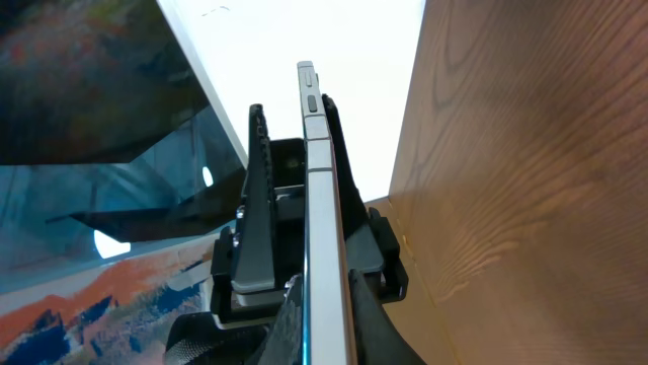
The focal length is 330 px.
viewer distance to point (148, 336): 0.812 metres
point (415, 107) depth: 0.641 metres
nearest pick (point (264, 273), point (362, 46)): point (264, 273)
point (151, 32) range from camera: 1.391 metres
